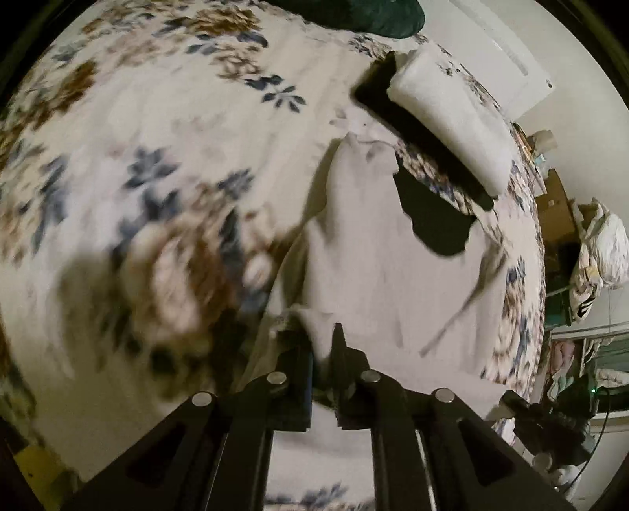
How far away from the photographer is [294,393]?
0.071 metres

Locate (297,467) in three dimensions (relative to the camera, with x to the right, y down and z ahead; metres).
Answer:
(-0.015, 0.170, 0.152)

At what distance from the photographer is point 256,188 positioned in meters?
0.201

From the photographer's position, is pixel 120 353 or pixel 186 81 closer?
pixel 120 353

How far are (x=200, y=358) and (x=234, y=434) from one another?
13.0cm

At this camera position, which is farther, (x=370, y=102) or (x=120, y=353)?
(x=370, y=102)

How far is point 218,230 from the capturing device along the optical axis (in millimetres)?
182

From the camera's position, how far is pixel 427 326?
23.8 centimetres

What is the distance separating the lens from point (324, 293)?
0.614 ft

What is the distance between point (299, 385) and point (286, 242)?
0.145m

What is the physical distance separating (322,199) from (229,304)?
0.129 m

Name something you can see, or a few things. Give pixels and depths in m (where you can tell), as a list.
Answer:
- dark green pillow (354,15)
- folded white cloth (451,117): 0.245 m
- folded black cloth (416,130): 0.290 m
- floral bedspread (177,137): 0.174 m
- white garment (374,275): 0.217 m

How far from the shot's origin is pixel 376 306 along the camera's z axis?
0.700 ft

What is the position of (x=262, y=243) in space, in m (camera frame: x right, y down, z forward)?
(-0.043, -0.019, 0.196)

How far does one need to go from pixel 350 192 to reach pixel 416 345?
17.0cm

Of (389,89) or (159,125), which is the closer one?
(159,125)

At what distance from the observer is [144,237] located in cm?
15.2

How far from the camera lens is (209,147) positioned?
0.615ft
